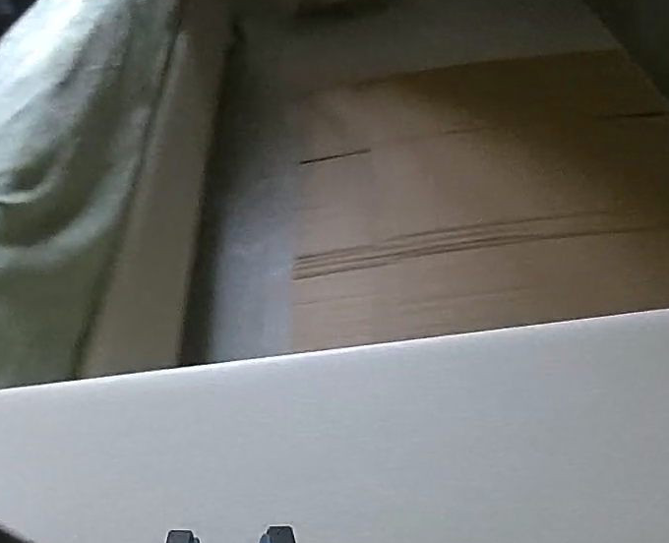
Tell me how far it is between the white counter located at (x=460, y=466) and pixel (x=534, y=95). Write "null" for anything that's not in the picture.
996 mm
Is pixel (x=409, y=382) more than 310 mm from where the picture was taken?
No
